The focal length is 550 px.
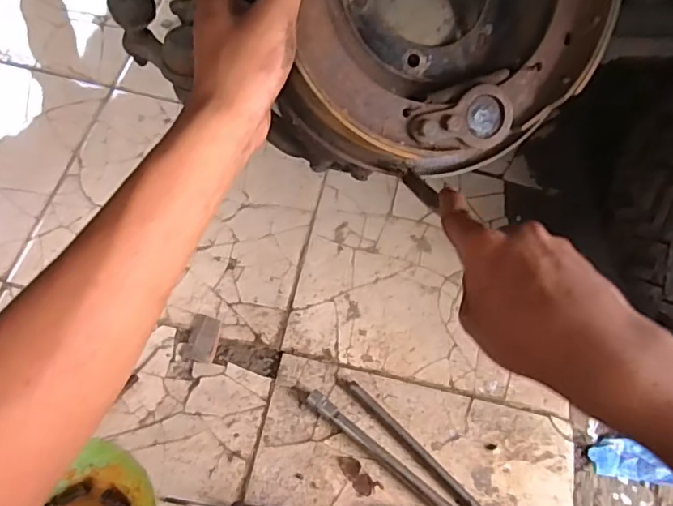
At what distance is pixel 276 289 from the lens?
792mm

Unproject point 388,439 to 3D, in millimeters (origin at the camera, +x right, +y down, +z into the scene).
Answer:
(65, 236, 693)

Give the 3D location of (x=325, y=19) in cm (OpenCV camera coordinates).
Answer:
(-0.8, -15.1, 36.8)

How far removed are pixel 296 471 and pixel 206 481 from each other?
10.8cm

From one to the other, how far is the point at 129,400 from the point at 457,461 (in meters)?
0.425

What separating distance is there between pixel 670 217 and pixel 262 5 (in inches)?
25.83

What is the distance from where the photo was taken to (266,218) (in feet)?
2.818

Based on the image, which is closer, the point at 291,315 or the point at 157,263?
the point at 157,263

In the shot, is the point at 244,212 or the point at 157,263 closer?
the point at 157,263

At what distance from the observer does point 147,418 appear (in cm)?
67.8

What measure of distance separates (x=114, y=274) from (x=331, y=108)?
6.90 inches

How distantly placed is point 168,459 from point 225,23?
0.524 metres

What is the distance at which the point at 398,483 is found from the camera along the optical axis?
0.665m

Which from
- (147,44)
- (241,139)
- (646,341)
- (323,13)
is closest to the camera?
(646,341)

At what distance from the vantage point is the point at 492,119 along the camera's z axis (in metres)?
0.413

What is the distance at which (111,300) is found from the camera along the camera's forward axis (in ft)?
0.897

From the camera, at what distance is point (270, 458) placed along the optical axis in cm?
66.8

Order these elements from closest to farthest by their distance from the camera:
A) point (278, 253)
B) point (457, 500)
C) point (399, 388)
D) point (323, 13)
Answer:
point (323, 13)
point (457, 500)
point (399, 388)
point (278, 253)

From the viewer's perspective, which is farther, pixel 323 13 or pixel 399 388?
pixel 399 388

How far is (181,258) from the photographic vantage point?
0.309 metres

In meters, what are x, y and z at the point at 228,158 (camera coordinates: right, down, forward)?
(-0.063, -0.055, 0.323)

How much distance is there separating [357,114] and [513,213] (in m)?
0.622

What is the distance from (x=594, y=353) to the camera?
0.273m
